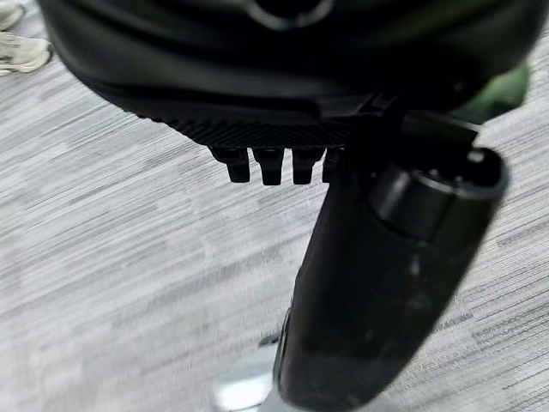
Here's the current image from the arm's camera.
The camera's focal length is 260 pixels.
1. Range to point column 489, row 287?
53.2 cm
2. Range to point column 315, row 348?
7.2 cm
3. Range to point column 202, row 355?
58.9 cm
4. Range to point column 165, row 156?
74.6 cm
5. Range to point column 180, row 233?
67.5 cm
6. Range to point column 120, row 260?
68.2 cm
